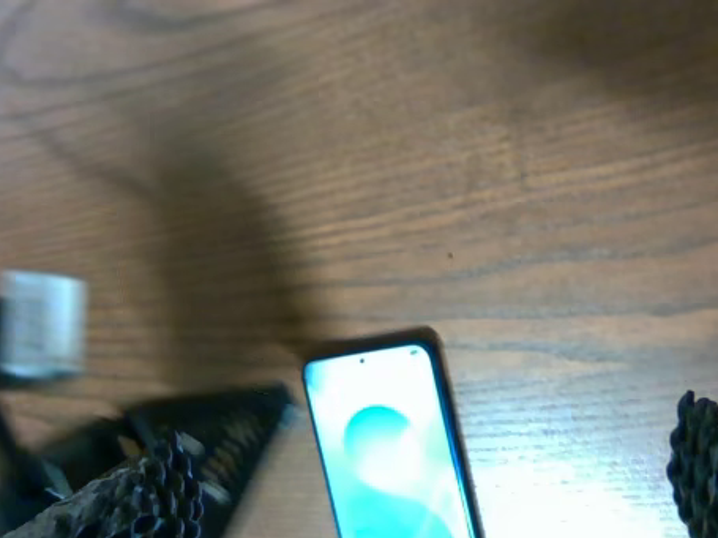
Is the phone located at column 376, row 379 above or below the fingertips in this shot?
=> Above
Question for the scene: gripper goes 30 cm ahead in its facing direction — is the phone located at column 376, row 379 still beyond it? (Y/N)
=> N
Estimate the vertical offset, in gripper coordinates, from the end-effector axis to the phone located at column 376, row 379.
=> Down 7.9 cm
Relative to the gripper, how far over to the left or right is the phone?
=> Left 2.0 cm
